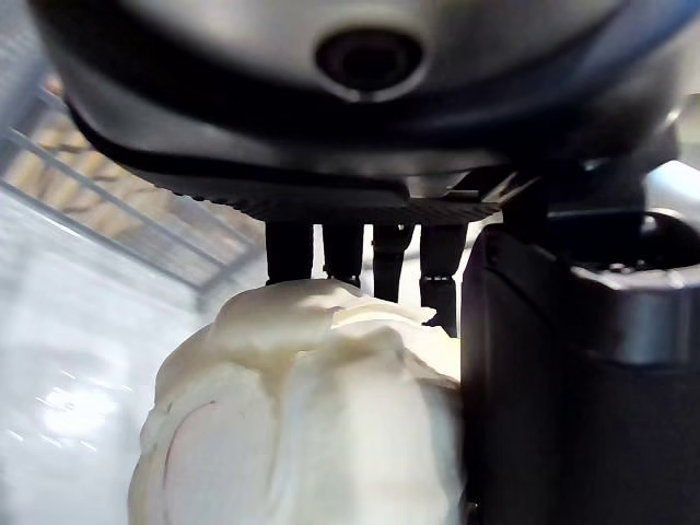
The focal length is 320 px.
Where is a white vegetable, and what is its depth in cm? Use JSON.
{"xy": [298, 415], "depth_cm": 6.3}
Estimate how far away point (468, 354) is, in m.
0.065
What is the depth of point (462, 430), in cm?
6.7
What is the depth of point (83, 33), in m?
0.038
